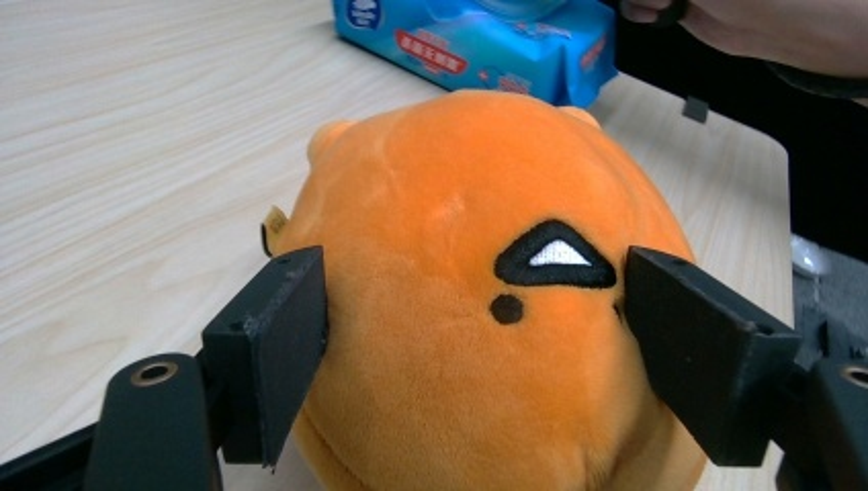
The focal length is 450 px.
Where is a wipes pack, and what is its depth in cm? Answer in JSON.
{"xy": [531, 48], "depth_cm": 28.4}
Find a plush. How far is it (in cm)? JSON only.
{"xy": [473, 207], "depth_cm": 8.9}
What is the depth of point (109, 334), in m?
0.157
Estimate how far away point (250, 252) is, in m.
0.194
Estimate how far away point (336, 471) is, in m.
0.092
